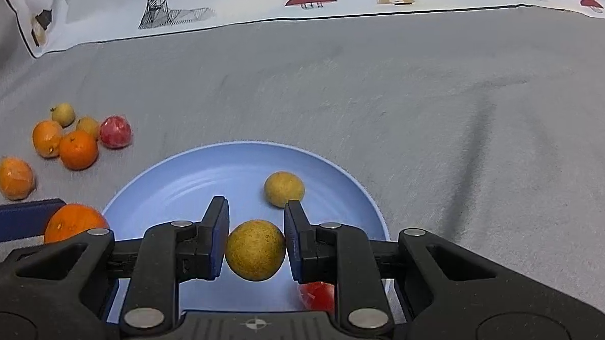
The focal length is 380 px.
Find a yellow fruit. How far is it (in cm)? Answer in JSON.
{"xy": [281, 187], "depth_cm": 26.9}
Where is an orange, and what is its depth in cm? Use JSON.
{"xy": [72, 219], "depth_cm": 16.4}
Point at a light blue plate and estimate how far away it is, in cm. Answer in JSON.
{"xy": [180, 187], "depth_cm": 29.6}
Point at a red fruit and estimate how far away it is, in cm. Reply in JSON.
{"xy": [115, 129], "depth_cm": 34.8}
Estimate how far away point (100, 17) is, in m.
0.615
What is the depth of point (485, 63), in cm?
40.4
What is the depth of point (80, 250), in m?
0.085
